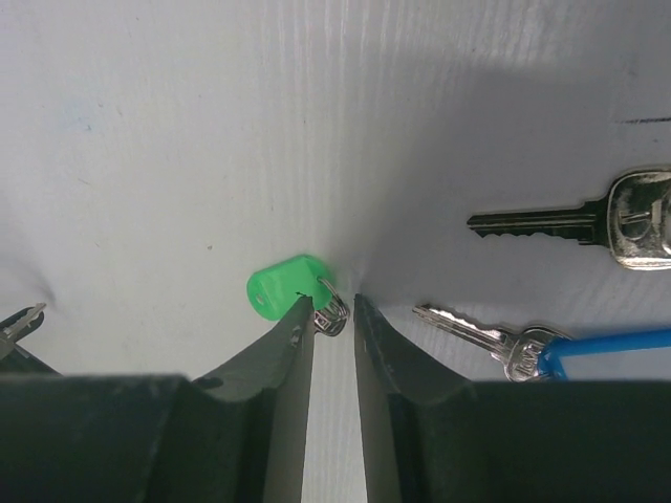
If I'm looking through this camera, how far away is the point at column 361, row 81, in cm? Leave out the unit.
11.7
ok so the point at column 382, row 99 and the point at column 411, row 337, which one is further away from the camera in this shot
point at column 411, row 337
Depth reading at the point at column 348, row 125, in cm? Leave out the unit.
12.6
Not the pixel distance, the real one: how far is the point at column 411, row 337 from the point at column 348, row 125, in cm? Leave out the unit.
8.1
